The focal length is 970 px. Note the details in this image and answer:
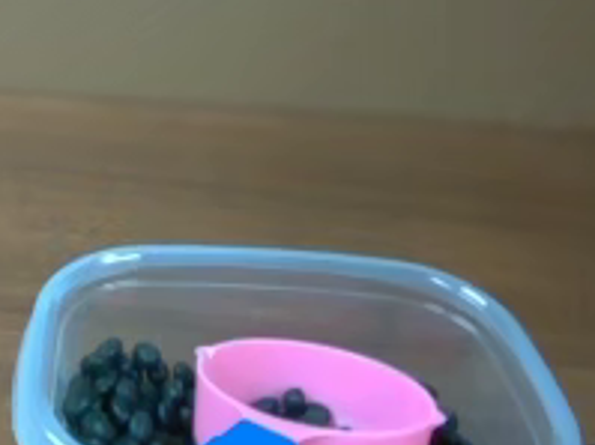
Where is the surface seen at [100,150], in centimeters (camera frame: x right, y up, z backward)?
(-11.5, 4.2, -55.6)

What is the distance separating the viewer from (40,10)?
1.925 ft

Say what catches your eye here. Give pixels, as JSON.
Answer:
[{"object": "pink scoop", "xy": [312, 416]}]

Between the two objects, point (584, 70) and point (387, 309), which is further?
point (584, 70)

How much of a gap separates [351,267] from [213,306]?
0.050 m

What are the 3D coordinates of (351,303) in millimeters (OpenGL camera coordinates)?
(17, -28, -354)

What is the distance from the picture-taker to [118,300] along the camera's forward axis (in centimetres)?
33.4

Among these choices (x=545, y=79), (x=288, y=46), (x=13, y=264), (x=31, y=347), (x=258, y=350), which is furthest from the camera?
(x=545, y=79)

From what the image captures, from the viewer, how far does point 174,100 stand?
2.077ft

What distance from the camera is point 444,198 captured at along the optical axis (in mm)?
573

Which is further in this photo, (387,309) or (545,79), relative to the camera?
(545,79)

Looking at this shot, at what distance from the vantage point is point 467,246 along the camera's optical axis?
1.739 ft

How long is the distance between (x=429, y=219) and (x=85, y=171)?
0.190 metres

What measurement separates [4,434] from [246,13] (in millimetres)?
341

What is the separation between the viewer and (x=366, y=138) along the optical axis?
62.6cm

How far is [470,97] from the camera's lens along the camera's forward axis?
26.20 inches

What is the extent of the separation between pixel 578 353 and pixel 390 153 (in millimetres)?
192

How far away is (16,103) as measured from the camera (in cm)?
59.5
